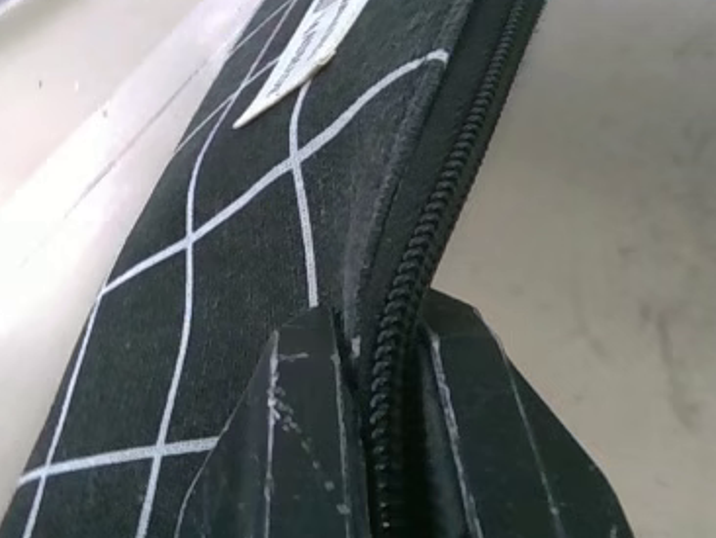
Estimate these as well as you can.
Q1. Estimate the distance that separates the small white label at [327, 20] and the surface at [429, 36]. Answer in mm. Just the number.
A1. 62

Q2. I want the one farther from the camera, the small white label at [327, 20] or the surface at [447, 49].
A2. small white label at [327, 20]

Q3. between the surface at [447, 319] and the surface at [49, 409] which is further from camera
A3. surface at [49, 409]

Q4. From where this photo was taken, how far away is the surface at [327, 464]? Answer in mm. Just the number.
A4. 62

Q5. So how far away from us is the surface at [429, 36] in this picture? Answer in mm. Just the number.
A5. 106

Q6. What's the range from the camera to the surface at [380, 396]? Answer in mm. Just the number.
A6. 71

